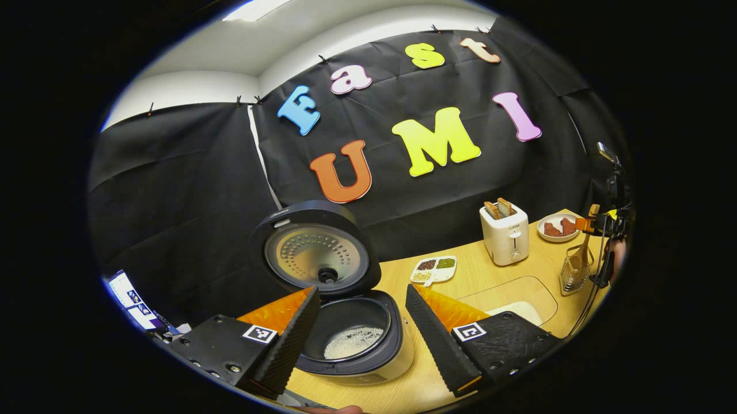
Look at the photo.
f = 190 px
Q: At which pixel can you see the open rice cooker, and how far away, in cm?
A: <345, 322>, 33.9 cm
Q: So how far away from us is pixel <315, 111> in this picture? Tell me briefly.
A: From where the picture was taken, pixel <315, 111> is about 85.3 cm away.
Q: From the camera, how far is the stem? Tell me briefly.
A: The camera can't see the stem from here.
